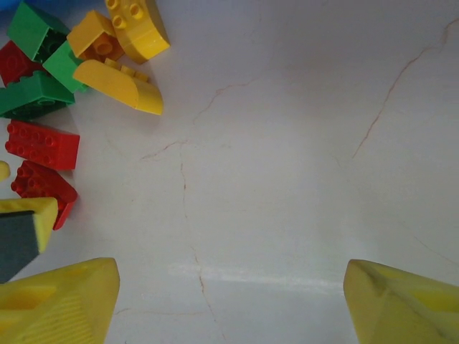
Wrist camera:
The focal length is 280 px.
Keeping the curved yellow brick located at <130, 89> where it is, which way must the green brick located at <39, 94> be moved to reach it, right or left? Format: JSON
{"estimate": "right"}
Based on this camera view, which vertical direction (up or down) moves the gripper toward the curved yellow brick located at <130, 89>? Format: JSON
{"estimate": "up"}
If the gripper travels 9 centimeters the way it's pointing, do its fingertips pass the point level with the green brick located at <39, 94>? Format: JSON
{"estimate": false}
